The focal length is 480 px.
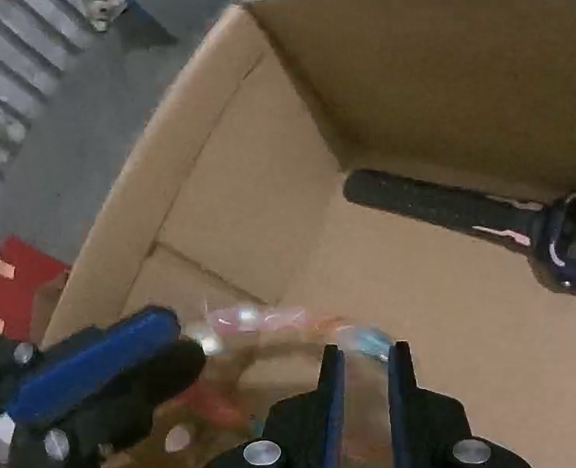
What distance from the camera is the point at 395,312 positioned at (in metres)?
0.191

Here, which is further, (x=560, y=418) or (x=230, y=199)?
(x=230, y=199)

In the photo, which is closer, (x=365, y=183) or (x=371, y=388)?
(x=371, y=388)

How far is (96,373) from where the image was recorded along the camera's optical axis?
4.22 inches

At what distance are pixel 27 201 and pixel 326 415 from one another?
206.5 centimetres

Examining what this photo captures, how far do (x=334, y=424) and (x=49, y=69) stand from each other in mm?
2655

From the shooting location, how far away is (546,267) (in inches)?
6.05

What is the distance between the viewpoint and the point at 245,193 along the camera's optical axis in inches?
8.22

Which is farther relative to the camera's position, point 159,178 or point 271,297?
point 271,297

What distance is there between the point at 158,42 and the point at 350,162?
1.756 m

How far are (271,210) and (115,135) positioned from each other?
1491 mm

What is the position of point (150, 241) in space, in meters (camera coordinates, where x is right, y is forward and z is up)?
(-0.054, 0.181, -0.003)

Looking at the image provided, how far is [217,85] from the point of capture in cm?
18.8

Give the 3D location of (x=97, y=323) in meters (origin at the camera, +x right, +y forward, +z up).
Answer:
(-0.073, 0.169, -0.033)

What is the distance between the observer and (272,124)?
211 millimetres

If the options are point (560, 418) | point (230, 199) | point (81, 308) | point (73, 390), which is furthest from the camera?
point (230, 199)

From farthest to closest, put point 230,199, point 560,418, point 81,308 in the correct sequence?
point 230,199 > point 81,308 > point 560,418

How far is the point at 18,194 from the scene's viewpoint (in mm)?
1912

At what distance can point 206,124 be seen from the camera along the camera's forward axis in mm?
189

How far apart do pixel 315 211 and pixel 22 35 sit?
2509mm

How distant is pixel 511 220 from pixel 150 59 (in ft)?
5.831

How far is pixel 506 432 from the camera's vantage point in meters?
0.145

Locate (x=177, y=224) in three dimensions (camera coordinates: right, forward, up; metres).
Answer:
(-0.045, 0.189, 0.004)
